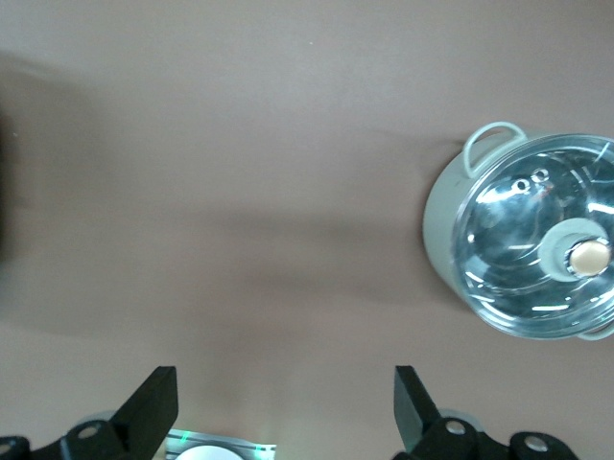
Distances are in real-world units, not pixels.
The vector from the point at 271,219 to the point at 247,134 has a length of 127 millimeters.
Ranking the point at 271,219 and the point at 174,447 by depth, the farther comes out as the point at 174,447.
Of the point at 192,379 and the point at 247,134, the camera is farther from the point at 192,379.
